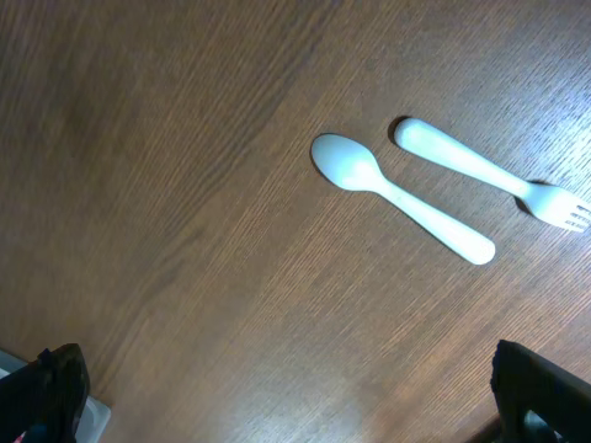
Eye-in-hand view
[request] Estimate depth: pixel (155, 283).
[reply] 34.1 centimetres
[request] How far do you reckon pixel (336, 241) is from pixel (28, 90)?
[reply] 26.2 centimetres
[request] Depth ordering question: pixel (205, 247) in front of pixel (451, 59) relative to the camera?
[reply] no
[request] Compute the depth of pixel (352, 288) in camera coordinates.
[reply] 32.9 centimetres
[request] the depth at pixel (201, 187)?
[reply] 30.8 centimetres
[request] Give me the range from the camera to pixel (336, 241).
[reply] 31.6 centimetres
[request] How far is pixel (28, 90) from me, looking through this camera?
[reply] 29.1 centimetres
[request] What's the as-the-crow-flies distance from pixel (352, 288) to pixel (155, 283)?
[reply] 16.8 centimetres
